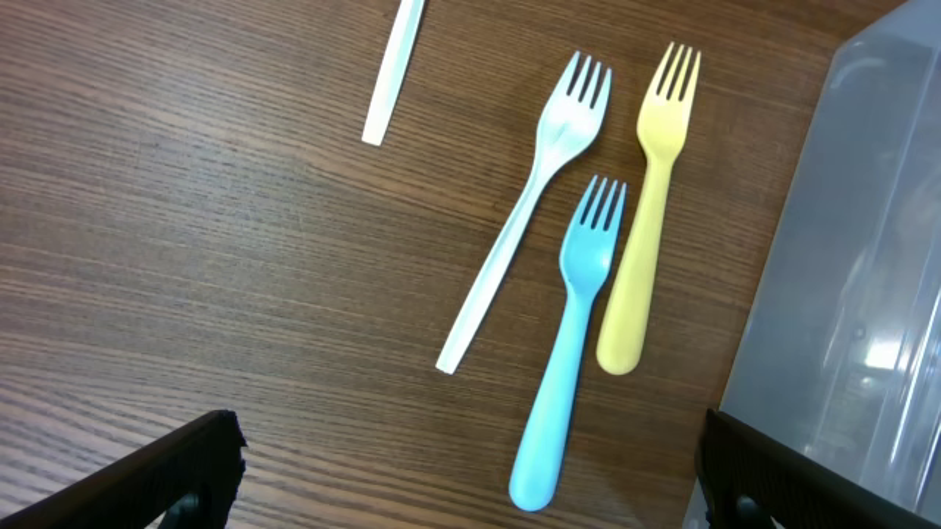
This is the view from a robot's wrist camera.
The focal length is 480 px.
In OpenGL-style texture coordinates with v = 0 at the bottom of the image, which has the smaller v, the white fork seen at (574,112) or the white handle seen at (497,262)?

the white handle

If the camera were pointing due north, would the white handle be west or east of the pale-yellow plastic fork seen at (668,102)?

west

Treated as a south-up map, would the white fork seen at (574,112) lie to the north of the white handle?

no

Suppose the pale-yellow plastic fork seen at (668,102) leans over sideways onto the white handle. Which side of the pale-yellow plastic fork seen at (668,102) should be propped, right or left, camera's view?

left

